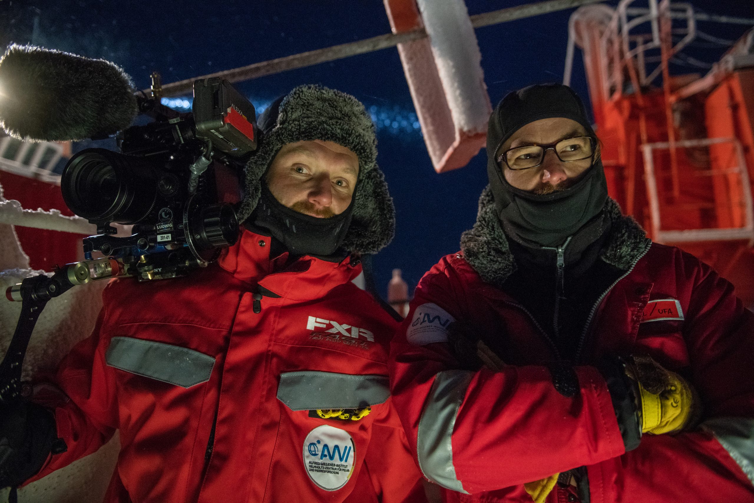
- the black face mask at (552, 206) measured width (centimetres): 18.0
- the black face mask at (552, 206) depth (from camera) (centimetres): 74.0
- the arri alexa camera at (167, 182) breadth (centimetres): 23.2
